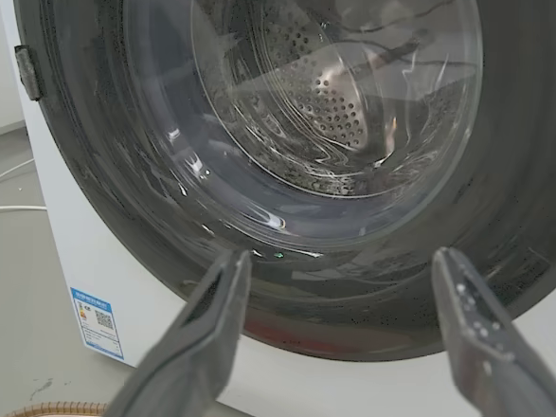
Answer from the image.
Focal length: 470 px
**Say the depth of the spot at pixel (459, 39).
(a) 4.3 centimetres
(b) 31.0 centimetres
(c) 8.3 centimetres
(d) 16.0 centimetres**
b

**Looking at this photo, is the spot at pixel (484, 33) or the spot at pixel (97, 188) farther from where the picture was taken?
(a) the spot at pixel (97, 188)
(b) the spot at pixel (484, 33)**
a

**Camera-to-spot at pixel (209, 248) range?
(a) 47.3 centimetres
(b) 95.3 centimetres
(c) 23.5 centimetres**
a

